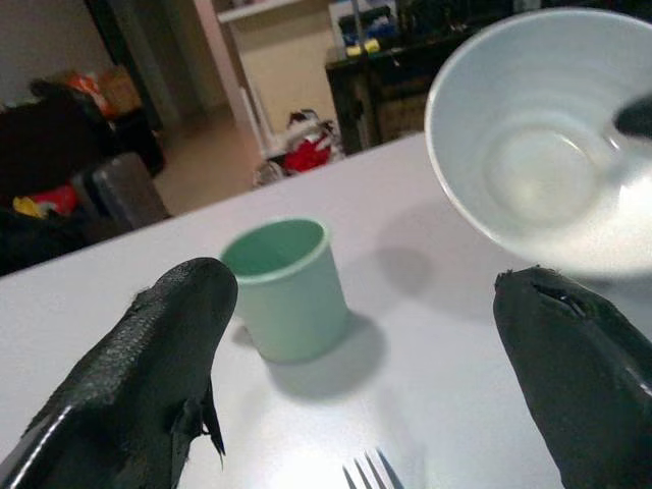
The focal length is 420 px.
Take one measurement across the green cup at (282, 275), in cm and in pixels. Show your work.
True span ≈ 10.6 cm
Edge pixels: (269, 223), (304, 359)
Span in the image = √((304 − 269)² + (359 − 223)²) = 140 px
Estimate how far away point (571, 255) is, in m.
0.238
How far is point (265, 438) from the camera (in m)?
0.250
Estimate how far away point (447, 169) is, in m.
0.240
